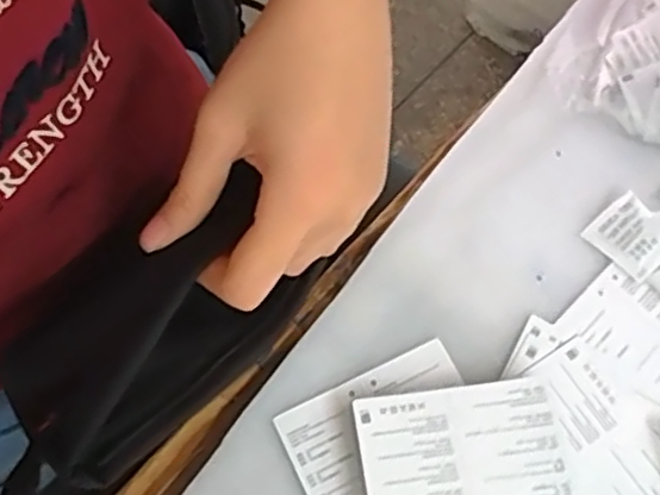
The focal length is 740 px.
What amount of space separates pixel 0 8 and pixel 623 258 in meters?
0.350

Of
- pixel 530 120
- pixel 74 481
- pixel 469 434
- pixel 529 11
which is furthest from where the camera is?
pixel 529 11

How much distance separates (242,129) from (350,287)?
0.179 metres

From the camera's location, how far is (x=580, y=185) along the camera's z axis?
45.4 centimetres

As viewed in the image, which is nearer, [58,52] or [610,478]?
[58,52]

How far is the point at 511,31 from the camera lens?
4.451 ft

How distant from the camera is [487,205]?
0.444m

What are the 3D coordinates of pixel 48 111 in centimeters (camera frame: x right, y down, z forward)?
(-11.3, -5.4, 28.5)

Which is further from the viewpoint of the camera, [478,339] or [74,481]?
[478,339]

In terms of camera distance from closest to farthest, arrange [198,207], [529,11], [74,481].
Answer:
[74,481], [198,207], [529,11]

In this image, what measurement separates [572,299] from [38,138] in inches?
11.73

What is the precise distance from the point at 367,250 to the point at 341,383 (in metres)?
0.080

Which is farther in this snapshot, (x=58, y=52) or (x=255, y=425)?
(x=255, y=425)

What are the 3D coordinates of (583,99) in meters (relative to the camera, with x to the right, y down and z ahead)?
(0.156, -0.092, 0.467)

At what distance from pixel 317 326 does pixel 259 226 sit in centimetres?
16.3

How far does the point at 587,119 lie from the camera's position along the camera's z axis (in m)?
0.466

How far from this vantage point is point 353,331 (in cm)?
41.2

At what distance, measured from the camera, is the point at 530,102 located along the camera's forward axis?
0.470m

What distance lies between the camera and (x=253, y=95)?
0.853 feet

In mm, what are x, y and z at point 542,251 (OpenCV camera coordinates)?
(121, 2, 437)

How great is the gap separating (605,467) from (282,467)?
0.164 m

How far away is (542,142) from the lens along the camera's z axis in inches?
18.16

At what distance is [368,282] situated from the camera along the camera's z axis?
1.395ft
